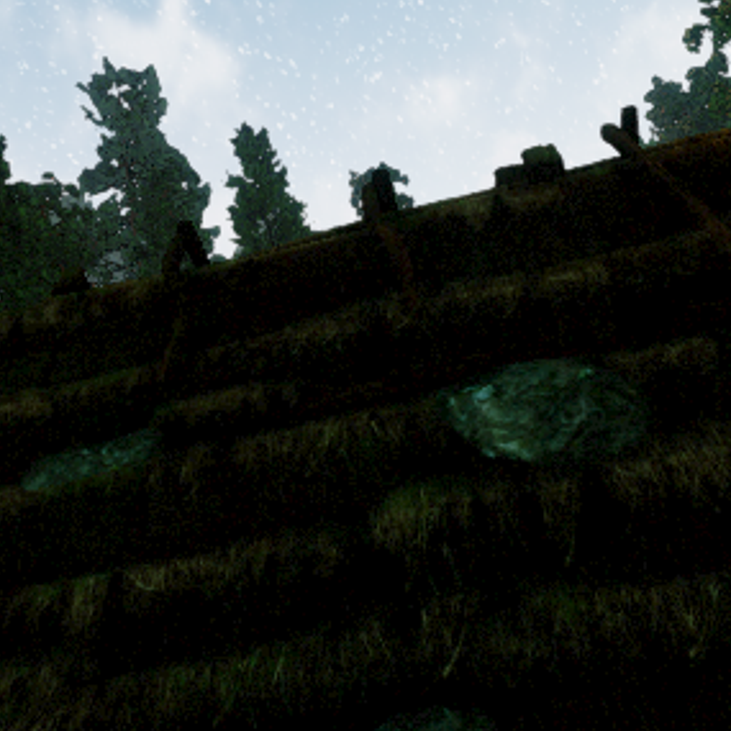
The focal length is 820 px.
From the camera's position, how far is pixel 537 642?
11.0ft

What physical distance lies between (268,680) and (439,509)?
116 cm

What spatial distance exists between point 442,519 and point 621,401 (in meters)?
1.14

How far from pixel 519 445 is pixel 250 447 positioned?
61.1 inches

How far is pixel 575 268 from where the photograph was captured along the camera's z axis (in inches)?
217

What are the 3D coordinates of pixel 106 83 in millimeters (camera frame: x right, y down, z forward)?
(-22756, -24380, 71910)

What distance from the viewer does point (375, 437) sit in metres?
4.59

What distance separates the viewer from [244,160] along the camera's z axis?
70.0 m

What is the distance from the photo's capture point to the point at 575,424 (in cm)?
416

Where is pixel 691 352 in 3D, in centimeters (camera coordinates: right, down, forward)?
(172, -5, 452)

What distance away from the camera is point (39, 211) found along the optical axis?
6104 centimetres

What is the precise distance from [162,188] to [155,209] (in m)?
1.88

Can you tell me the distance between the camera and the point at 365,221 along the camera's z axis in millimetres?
6570

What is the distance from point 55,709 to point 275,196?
66.7 m

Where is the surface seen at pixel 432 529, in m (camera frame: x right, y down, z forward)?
(0.31, 0.80, 3.93)

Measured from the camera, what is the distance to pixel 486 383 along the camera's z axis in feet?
15.1

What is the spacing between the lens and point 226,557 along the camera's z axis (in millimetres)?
4118
